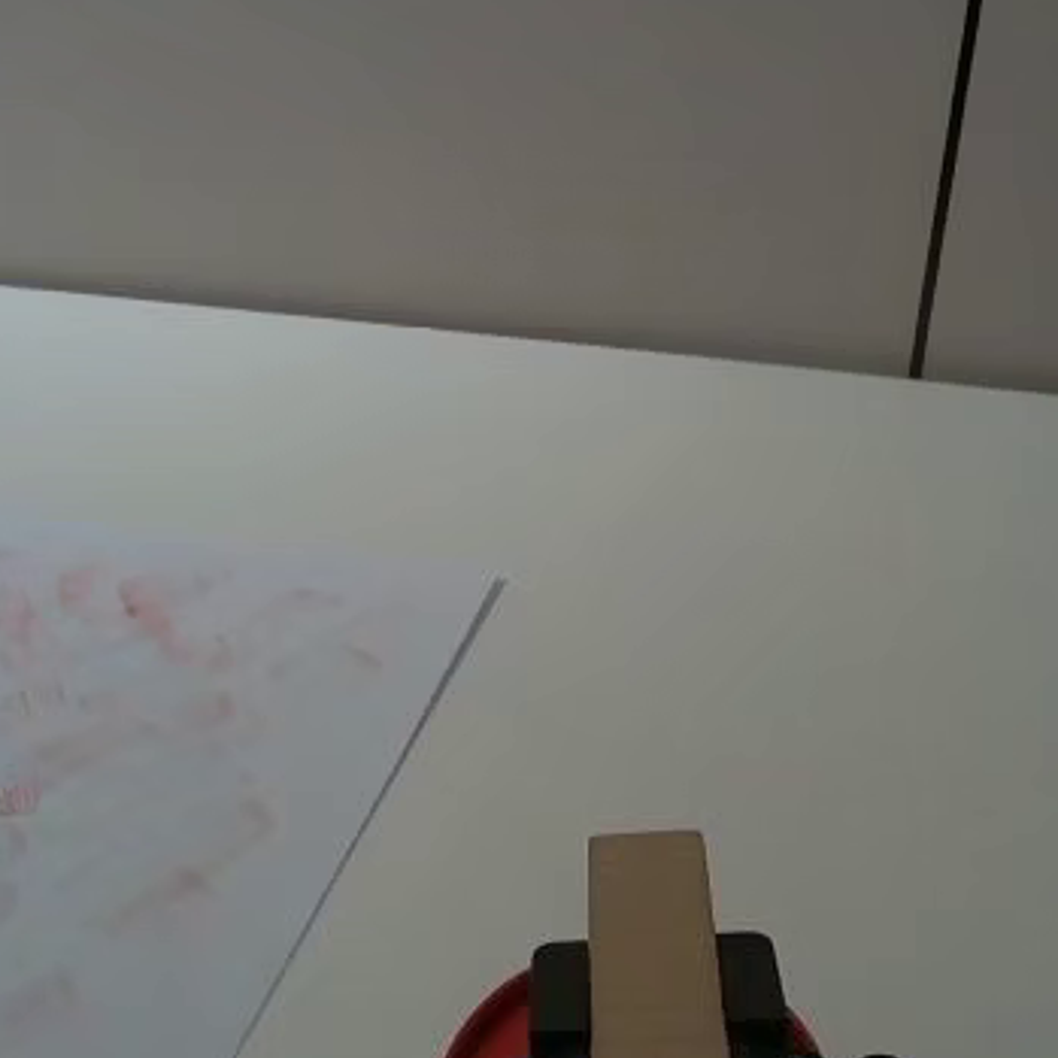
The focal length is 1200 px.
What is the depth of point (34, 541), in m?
0.327
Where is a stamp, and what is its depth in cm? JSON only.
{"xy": [653, 974], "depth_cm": 15.5}
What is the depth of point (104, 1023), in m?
0.212
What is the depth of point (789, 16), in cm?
36.8
